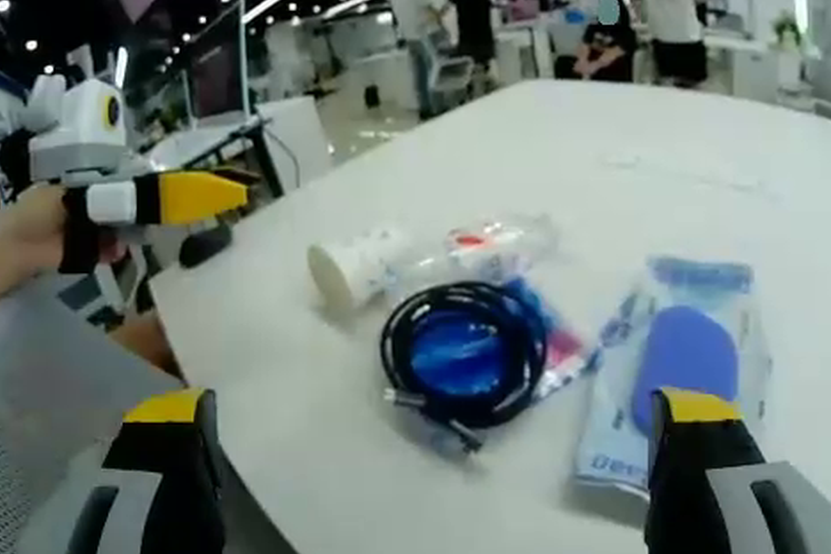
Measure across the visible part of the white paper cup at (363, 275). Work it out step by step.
Physical size ≈ 5.5 cm
Edge pixels: (353, 238), (370, 299)
Size in the image = √((370 - 353)² + (299 - 238)²) = 63 px
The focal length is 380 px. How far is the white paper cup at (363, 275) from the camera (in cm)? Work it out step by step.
Distance = focal length · physical size / size in the image = 380 · 5.5 / 63 = 33.2 cm
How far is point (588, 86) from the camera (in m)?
0.969
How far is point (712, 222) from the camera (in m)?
0.326
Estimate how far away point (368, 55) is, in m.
4.568
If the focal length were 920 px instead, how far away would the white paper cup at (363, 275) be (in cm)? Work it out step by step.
Distance = focal length · physical size / size in the image = 920 · 5.5 / 63 = 80.3 cm
